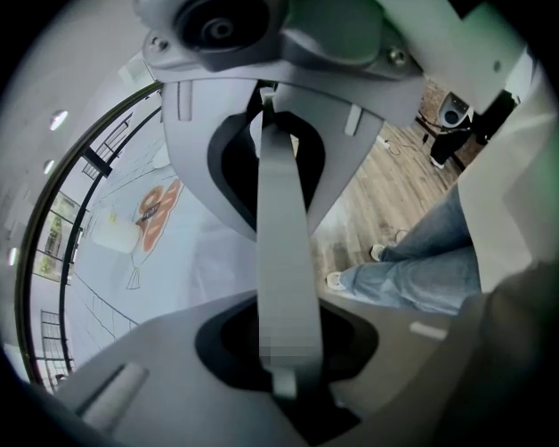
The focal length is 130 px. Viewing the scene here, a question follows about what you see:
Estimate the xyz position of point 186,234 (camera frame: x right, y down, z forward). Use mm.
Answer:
(-117, 14, 149)

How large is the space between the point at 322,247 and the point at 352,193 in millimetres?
507

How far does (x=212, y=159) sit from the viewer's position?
66 mm

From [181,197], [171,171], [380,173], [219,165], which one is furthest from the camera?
[380,173]

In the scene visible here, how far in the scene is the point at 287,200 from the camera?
5.4cm

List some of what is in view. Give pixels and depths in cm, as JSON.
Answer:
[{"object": "grey back rail", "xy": [282, 207], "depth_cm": 5.5}]

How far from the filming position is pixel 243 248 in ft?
0.45

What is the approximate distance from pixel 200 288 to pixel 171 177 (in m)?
0.21

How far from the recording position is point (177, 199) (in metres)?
0.18

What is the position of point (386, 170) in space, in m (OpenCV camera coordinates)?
(1.032, -0.509, 1.035)

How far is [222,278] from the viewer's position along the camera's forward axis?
0.402ft

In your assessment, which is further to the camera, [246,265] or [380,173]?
[380,173]

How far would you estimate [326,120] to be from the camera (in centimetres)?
5.4

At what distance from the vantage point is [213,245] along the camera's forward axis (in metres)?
0.14

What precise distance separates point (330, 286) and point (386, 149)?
1.59 metres

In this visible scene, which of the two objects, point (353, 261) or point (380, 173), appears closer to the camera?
point (353, 261)

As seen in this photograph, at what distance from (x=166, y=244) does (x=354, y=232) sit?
0.97 m

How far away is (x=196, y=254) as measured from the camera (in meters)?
0.14
